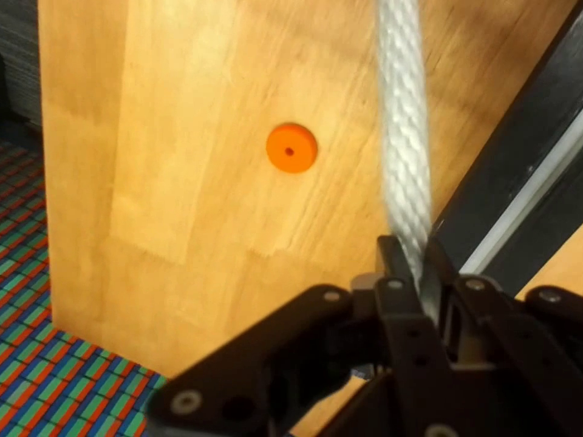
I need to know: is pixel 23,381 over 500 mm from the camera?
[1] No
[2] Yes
[2]

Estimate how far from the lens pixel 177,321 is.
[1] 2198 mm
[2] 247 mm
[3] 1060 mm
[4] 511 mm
[4]

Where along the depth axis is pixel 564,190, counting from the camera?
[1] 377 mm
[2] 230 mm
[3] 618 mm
[2]

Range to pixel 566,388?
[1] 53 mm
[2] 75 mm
[2]

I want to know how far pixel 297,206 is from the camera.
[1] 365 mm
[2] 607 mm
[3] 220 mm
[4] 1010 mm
[1]

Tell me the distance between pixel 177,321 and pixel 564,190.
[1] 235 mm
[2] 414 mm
[2]

